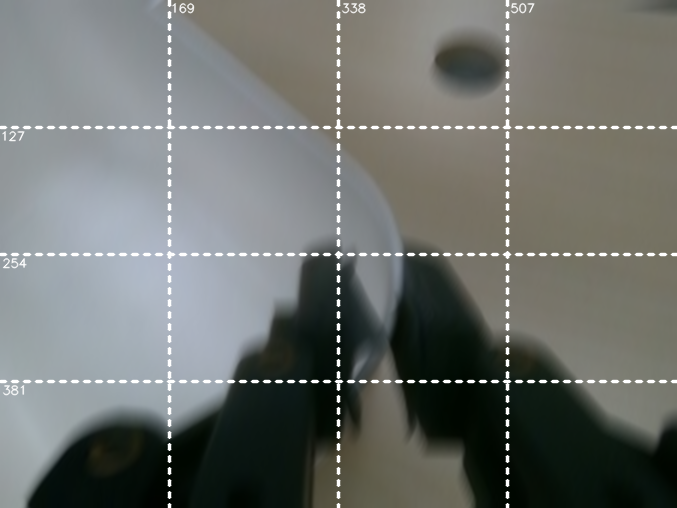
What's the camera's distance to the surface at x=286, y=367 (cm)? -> 6.8 centimeters
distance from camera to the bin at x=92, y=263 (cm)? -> 25.9 centimeters
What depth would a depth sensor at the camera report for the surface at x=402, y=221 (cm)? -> 27.1 centimeters
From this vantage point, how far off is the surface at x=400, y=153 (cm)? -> 29.0 centimeters
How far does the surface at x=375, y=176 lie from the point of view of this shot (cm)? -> 28.5 centimeters
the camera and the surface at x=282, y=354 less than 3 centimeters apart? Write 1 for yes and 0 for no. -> 0
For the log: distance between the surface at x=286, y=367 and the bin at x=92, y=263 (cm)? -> 23.3 centimeters
